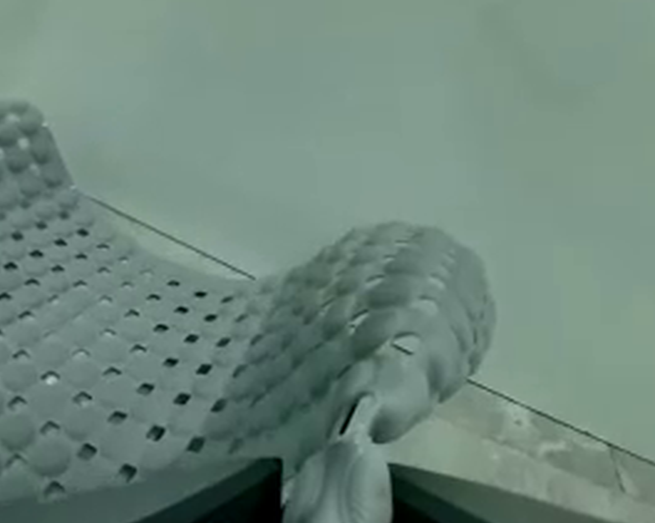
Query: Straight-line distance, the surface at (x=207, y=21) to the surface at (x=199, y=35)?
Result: roughly 15 mm
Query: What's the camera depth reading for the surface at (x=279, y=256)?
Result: That's 372 mm.
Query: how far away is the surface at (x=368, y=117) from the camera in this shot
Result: I'd estimate 302 mm.
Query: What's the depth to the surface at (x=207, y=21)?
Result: The depth is 295 mm.
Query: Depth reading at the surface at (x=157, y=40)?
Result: Its depth is about 311 mm.
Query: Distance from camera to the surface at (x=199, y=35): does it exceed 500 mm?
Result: No
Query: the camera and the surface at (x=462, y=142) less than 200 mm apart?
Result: No
